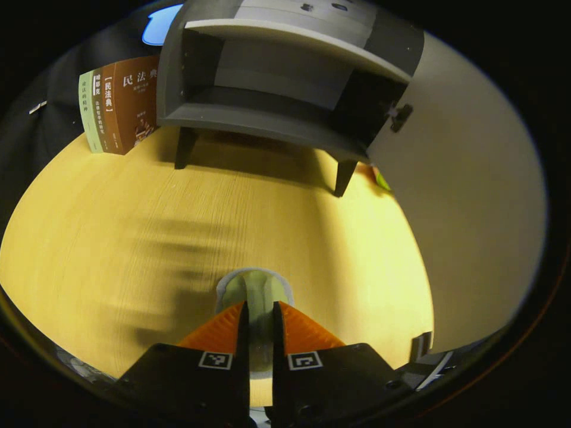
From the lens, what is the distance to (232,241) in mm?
249

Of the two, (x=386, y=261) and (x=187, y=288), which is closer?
(x=187, y=288)

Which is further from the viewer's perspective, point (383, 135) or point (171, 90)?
point (383, 135)

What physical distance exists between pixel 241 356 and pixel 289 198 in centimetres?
29.0

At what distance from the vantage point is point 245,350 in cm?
7.2

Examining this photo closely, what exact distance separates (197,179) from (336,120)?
1.078ft

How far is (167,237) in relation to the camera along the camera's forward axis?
8.62 inches

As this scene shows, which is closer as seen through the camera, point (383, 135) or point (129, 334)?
point (129, 334)

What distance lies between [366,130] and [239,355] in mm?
377

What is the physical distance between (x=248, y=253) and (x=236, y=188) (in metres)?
0.131

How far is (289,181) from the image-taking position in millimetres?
363

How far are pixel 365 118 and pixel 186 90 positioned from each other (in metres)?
0.331

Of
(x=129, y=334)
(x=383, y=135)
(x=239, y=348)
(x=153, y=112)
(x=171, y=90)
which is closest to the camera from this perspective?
(x=239, y=348)

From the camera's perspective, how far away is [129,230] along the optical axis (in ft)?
0.663

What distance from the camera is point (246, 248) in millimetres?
249

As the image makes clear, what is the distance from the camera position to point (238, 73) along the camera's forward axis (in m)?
0.362

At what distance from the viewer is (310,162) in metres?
0.429

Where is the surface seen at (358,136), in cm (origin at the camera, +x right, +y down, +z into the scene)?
(14.3, -16.5, 31.7)

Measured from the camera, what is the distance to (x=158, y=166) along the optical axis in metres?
0.289

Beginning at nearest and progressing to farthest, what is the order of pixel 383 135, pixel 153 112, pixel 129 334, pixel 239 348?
1. pixel 239 348
2. pixel 129 334
3. pixel 383 135
4. pixel 153 112

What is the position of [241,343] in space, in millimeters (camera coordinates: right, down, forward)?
(-20, 78, 77)

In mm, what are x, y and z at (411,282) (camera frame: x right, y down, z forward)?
(260, 152, 301)

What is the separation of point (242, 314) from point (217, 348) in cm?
4.3
